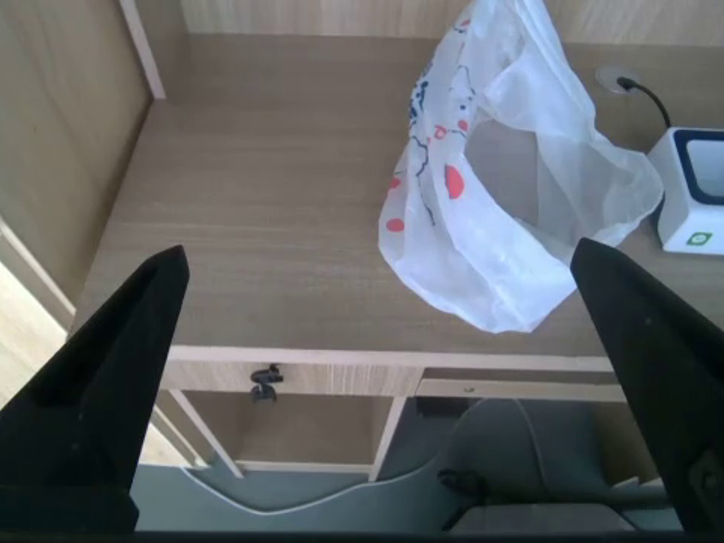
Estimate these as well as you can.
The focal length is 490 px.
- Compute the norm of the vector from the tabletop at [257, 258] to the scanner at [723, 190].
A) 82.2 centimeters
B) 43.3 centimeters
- B) 43.3 centimeters
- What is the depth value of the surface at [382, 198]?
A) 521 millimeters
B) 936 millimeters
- A) 521 millimeters
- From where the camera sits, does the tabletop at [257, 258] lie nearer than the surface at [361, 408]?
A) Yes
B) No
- A) Yes
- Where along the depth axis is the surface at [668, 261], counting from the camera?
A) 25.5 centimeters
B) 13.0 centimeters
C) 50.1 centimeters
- C) 50.1 centimeters
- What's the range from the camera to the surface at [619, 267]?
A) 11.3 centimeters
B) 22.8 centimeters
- A) 11.3 centimeters
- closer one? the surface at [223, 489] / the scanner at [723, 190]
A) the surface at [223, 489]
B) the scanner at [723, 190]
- B) the scanner at [723, 190]
